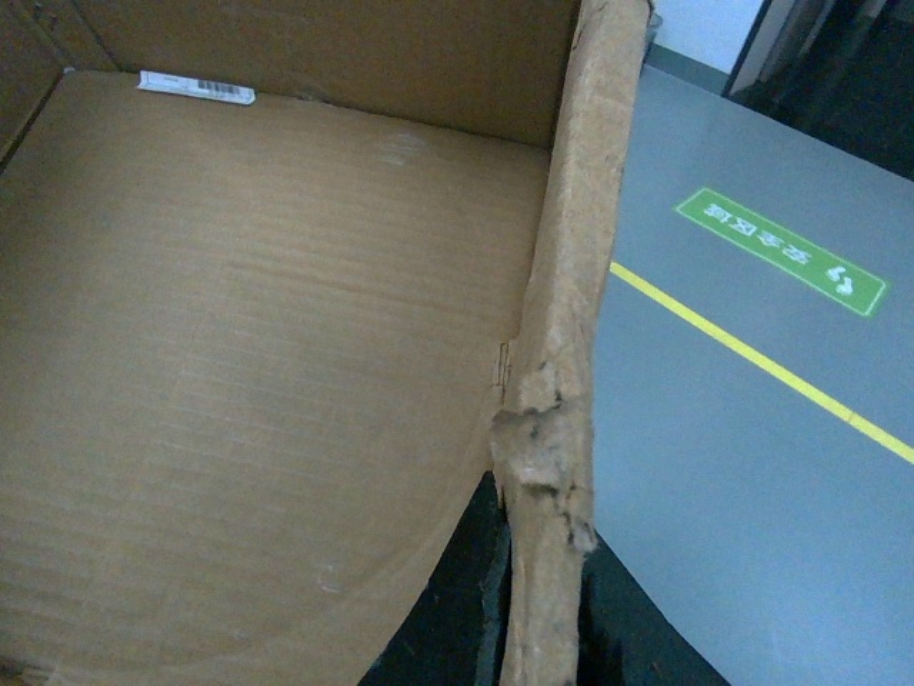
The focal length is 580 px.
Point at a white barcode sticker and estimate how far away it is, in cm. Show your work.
Position in the image: (197, 89)
Edge pixels: (139, 79), (256, 97)
Apparent span = √((256 − 139)² + (97 − 79)²) = 118 px
Physical span ≈ 6.6 cm
Distance from the camera = focal length × physical span ÷ apparent span = 580 × 6.6 ÷ 118 = 32.4 cm
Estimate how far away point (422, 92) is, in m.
0.287
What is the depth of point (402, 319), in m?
0.266
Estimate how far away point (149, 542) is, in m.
0.225
